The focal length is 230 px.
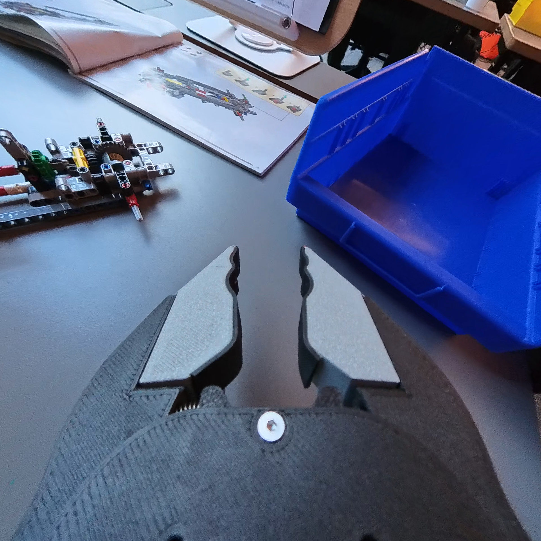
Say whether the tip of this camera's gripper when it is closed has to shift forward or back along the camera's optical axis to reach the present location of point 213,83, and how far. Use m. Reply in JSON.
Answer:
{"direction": "forward", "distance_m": 0.172}

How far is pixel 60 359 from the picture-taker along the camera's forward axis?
13.8 centimetres

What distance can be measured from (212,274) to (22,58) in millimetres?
410

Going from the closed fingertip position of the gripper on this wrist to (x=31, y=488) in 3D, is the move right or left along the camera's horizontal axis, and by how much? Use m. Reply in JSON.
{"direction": "left", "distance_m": 0.115}

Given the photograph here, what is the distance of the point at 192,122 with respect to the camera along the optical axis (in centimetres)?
27.1

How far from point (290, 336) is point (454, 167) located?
0.368 meters

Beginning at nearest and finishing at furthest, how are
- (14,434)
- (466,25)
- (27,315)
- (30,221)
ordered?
1. (14,434)
2. (27,315)
3. (30,221)
4. (466,25)

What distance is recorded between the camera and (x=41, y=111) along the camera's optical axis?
9.33 inches

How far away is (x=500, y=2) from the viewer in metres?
2.168

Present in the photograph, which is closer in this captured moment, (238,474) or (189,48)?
(238,474)

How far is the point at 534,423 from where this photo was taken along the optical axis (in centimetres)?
17.5

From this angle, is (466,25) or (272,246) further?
(466,25)

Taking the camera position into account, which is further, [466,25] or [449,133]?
[466,25]

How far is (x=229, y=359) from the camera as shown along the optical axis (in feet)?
0.231

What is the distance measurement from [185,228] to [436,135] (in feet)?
1.231

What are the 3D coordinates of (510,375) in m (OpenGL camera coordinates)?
(0.204, -0.089, -0.192)

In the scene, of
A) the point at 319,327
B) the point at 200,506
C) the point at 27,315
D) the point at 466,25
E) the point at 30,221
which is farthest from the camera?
the point at 466,25

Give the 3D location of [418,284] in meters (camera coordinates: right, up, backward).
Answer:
(0.113, -0.011, -0.173)

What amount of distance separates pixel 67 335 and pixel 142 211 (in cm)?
11.1

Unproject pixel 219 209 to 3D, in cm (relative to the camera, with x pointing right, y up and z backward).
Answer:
(-5.0, 5.9, -22.0)

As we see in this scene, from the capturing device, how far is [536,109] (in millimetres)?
263

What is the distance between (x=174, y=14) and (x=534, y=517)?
2.583ft

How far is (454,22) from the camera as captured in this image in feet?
3.373

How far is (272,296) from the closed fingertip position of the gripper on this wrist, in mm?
48

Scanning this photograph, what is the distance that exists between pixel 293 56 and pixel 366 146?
0.977ft

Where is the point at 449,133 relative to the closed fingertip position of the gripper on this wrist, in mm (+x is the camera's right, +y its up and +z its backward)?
(252, 179, -166)

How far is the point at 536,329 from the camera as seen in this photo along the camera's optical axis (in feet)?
0.496
